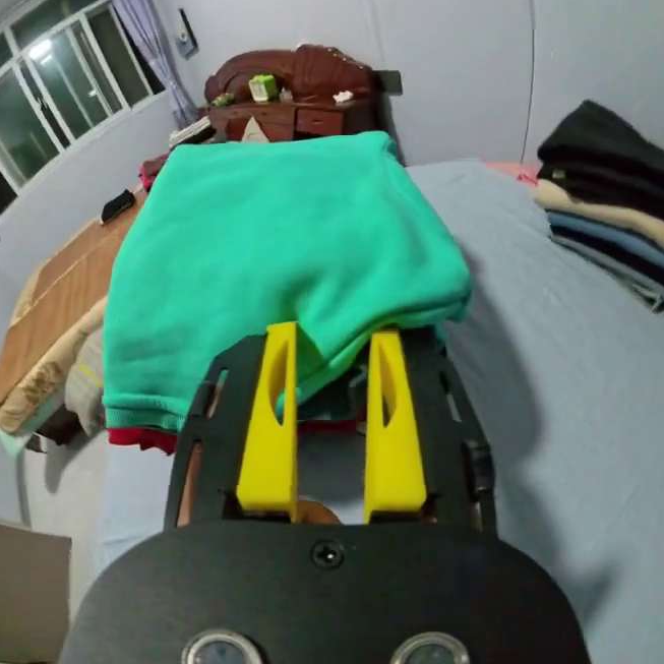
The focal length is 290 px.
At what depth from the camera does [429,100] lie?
79.2 cm

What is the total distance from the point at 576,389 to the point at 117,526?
0.705 metres

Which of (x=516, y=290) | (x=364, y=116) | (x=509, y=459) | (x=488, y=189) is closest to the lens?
(x=509, y=459)

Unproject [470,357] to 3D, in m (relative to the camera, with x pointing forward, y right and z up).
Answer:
(0.369, 0.191, -0.035)

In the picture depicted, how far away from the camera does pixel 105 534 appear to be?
0.973 ft

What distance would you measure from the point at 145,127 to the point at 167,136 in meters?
0.264

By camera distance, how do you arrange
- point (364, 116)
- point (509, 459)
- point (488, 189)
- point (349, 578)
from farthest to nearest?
1. point (364, 116)
2. point (488, 189)
3. point (509, 459)
4. point (349, 578)

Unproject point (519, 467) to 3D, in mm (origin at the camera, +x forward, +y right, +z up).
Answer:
(274, 221, -159)

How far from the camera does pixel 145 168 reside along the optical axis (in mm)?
1675

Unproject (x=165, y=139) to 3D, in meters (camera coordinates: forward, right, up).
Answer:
(2.330, -1.772, 2.049)

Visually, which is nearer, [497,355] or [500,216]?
[497,355]

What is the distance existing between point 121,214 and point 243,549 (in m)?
2.506

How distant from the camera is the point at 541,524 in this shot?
229mm

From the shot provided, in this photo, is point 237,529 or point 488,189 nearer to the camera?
point 237,529

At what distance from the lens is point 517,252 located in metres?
0.461

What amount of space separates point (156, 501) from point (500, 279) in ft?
2.135

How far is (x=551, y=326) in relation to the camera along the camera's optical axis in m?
0.371

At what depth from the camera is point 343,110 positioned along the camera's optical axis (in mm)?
943

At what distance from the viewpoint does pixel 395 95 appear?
88.3cm

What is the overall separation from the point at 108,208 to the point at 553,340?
273.5cm

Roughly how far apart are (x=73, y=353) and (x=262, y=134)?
5.258ft

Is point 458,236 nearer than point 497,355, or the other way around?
point 497,355

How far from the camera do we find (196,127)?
167.1 centimetres
